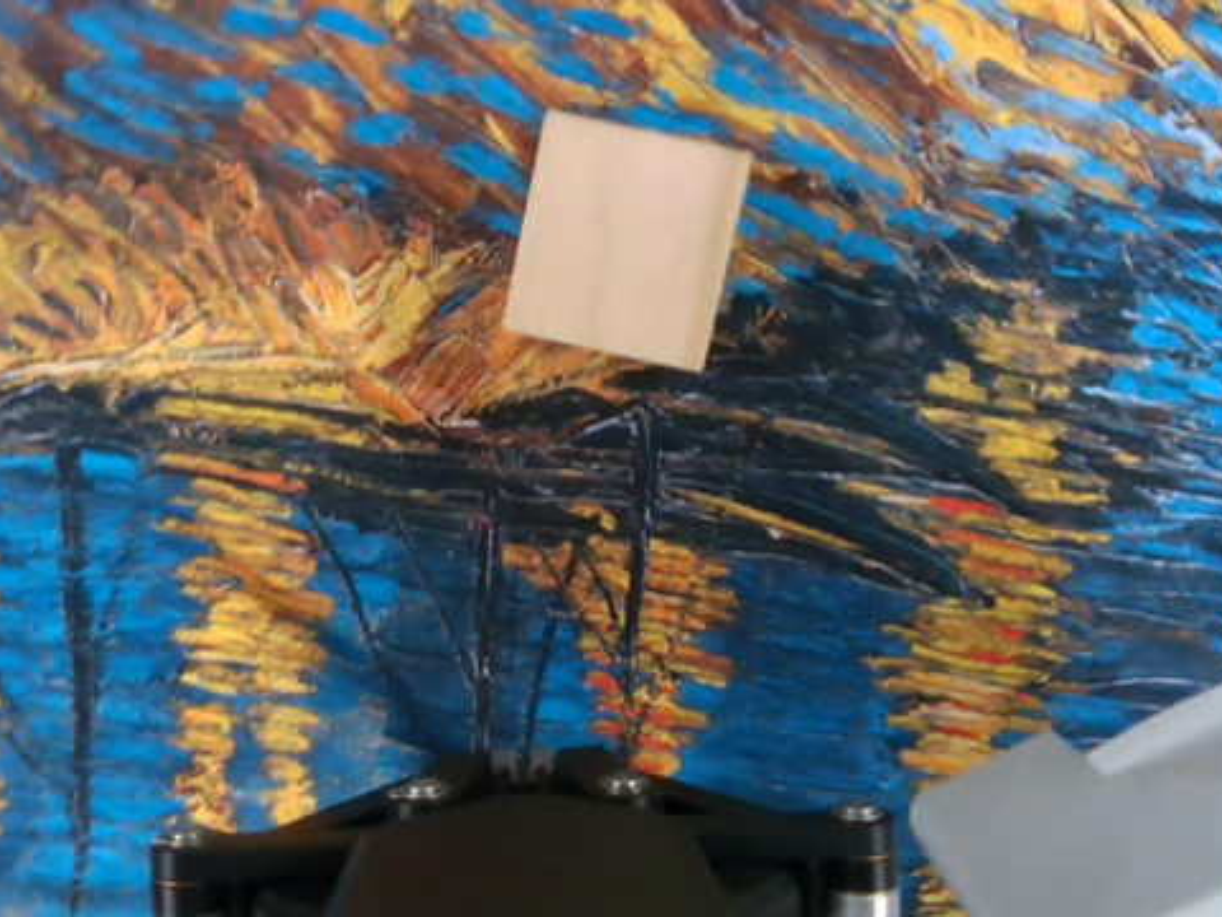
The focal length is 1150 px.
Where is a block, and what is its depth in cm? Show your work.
Pixel: (637, 189)
Edges: (602, 349), (650, 130)
Span in the image = sqrt((650 - 602)^2 + (349 - 130)^2) = 224 px
Real span ≈ 6.3 cm
Distance = focal length * real span / span in the image = 1150 * 6.3 / 224 = 32.3 cm
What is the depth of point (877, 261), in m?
0.387
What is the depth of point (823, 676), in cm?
40.6
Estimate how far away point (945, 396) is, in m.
0.392
